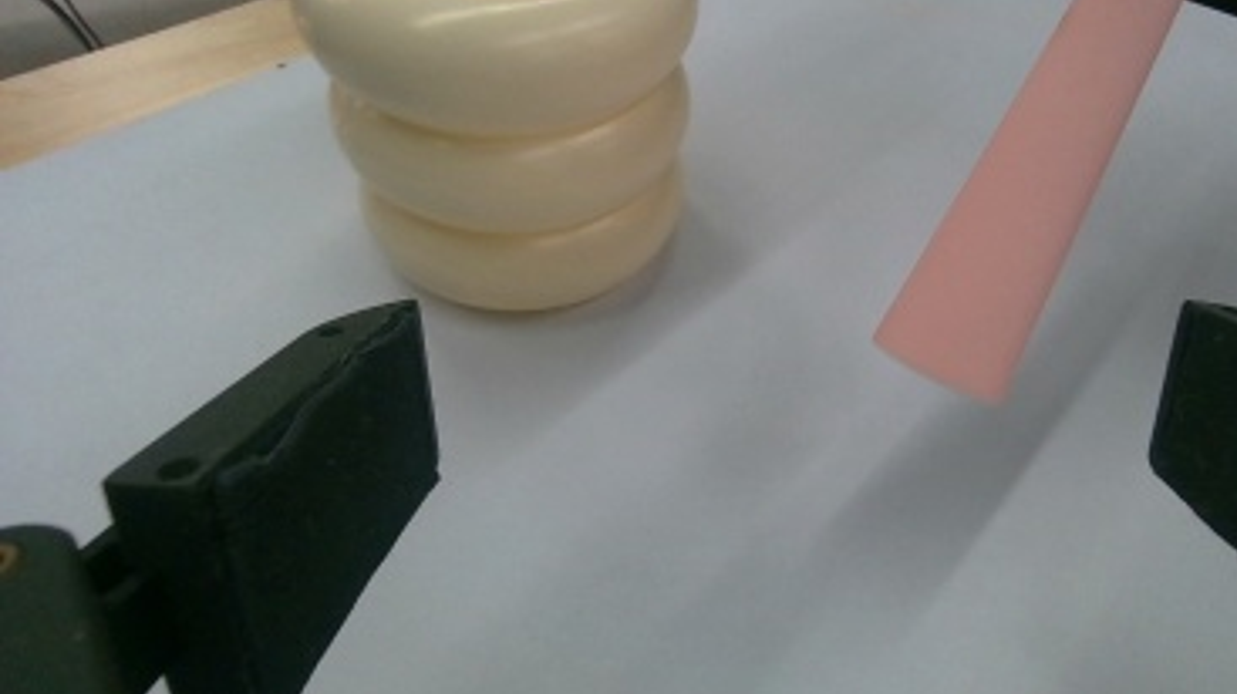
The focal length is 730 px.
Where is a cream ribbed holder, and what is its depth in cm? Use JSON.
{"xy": [497, 18], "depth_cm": 16.3}
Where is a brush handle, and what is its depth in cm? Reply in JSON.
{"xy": [969, 335], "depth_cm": 15.8}
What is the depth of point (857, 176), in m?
0.29
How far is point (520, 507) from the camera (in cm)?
19.2
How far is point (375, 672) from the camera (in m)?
0.16
